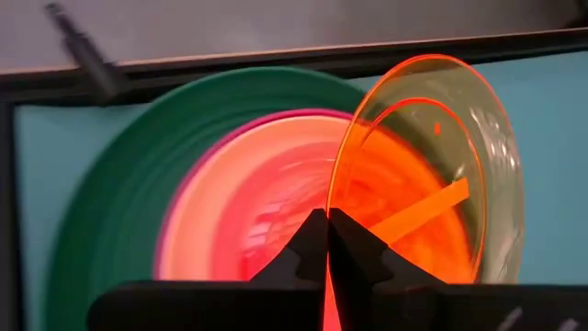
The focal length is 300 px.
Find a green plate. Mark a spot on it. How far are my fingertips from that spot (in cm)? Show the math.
Where the fingertips would meet: pixel (324, 220), depth: about 11.0 cm
Green plate: pixel (105, 249), depth: about 17.2 cm
Ahead = object depth - fingertip depth = 17.2 - 11.0 = 6.2 cm
Right of the fingertips: about -12.2 cm
Down from the fingertips: about 2.8 cm
Straight-line distance = sqrt(ahead^2 + right^2 + down^2) = sqrt(6.2^2 + (-12.2)^2 + 2.8^2) = 14.0 cm
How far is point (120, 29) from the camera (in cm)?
23.6
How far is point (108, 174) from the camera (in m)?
0.174
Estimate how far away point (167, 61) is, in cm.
21.9
